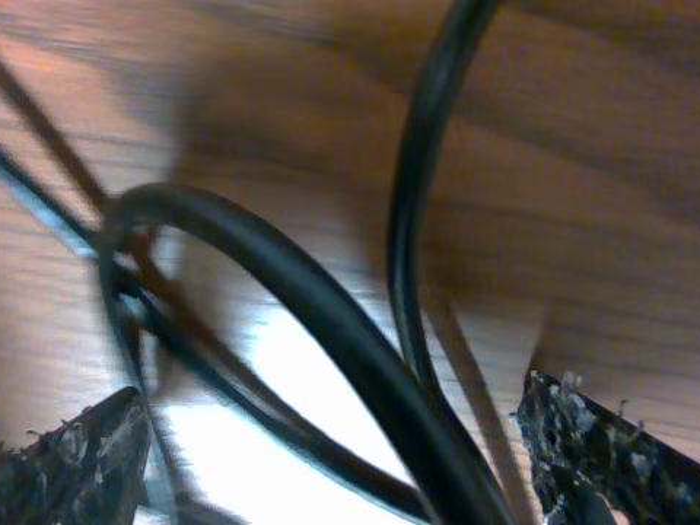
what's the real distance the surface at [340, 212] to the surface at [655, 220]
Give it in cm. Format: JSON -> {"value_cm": 5.2}
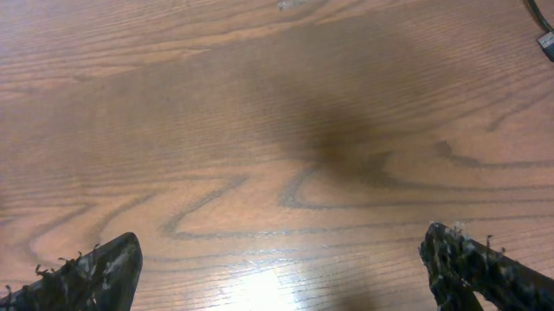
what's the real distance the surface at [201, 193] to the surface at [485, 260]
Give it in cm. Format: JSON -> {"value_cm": 29.1}
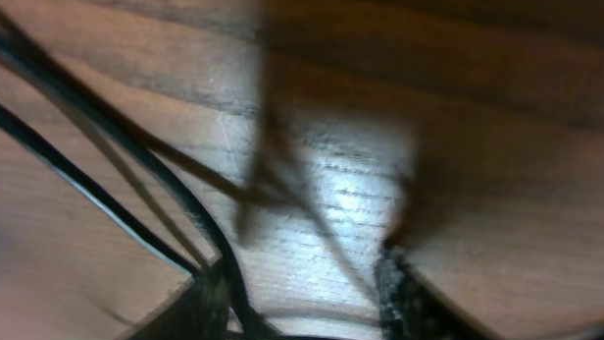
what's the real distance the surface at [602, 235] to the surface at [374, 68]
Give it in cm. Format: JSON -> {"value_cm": 7.1}
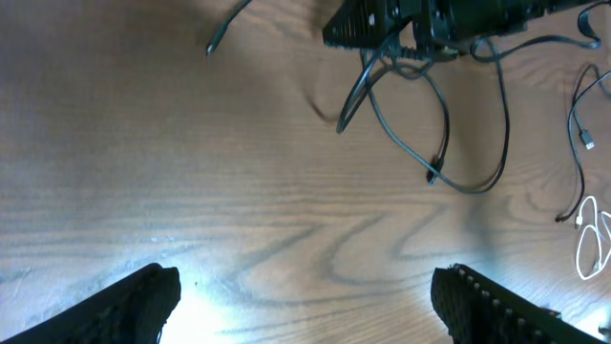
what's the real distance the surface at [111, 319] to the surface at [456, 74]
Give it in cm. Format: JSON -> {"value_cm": 46.9}
